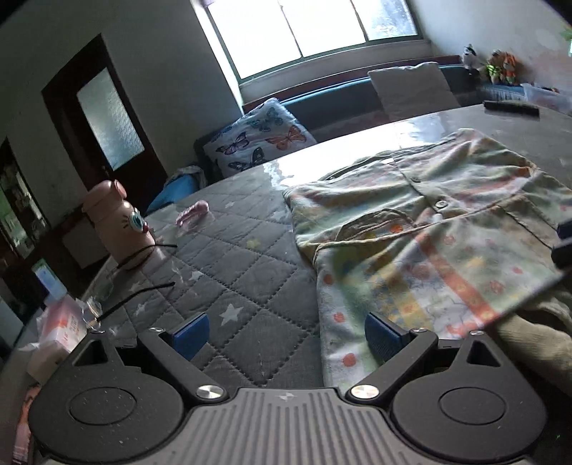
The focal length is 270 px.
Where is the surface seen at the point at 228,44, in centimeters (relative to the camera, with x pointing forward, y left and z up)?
(198.3, 58.9, 204.7)

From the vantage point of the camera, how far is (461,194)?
24.1 cm

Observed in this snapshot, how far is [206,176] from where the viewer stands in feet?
5.49

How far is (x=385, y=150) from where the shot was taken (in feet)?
1.36

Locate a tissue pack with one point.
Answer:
(57, 329)

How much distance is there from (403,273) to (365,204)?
0.14 m

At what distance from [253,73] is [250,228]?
2538 millimetres

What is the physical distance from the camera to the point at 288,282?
23.6cm

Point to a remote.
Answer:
(511, 107)

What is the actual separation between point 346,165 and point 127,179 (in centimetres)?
239.8

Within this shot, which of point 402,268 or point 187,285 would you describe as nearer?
point 402,268

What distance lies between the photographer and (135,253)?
15.14 inches

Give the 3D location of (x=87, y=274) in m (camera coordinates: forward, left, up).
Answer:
(2.432, 2.339, -0.263)

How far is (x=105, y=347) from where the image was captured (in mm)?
70

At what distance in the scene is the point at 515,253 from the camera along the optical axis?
142 mm

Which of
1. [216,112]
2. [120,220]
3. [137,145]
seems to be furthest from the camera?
[137,145]

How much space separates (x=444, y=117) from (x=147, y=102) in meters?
2.04

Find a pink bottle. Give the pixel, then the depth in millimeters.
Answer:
(118, 222), 365 millimeters

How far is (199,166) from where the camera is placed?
68.57 inches

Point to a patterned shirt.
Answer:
(429, 229)

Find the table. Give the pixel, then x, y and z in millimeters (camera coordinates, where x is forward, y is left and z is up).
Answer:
(250, 272), at (269, 38, -21)
